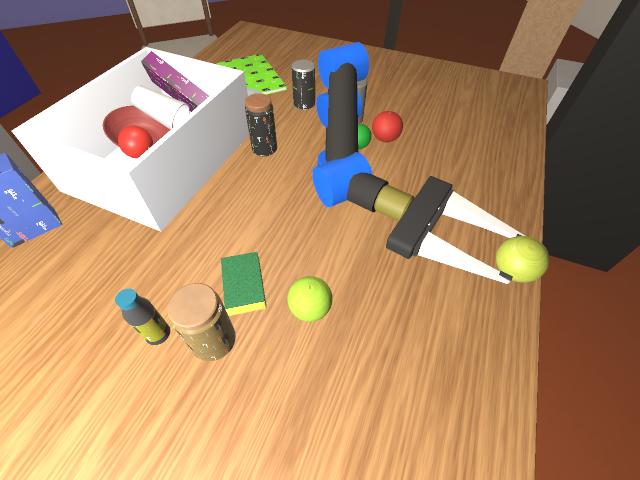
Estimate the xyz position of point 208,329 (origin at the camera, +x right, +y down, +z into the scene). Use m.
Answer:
(-0.162, 0.130, 0.518)

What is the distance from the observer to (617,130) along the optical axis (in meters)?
1.23

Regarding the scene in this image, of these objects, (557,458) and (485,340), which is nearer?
(485,340)

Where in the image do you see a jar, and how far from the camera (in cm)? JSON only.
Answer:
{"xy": [261, 124], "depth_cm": 85.1}

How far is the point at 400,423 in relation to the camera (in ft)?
1.82

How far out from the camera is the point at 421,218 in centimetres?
51.0

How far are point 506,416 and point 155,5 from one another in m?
2.41

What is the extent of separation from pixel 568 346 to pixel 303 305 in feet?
4.64

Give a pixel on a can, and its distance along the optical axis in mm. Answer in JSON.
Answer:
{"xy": [303, 84], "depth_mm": 997}

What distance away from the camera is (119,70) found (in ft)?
2.87

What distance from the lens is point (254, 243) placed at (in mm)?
762

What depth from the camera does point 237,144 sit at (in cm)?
94.8

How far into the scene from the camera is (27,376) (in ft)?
1.94

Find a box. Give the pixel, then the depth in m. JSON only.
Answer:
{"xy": [22, 206], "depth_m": 0.709}

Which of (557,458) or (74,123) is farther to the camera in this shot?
(557,458)

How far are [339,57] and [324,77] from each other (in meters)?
0.06

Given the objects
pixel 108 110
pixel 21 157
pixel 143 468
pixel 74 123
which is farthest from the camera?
pixel 21 157

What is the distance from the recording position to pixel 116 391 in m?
0.58

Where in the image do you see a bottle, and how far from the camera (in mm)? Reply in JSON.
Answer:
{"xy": [142, 317], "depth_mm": 551}

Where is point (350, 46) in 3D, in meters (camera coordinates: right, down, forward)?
(0.057, -0.364, 0.668)

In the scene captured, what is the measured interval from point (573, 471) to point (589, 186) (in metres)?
1.04
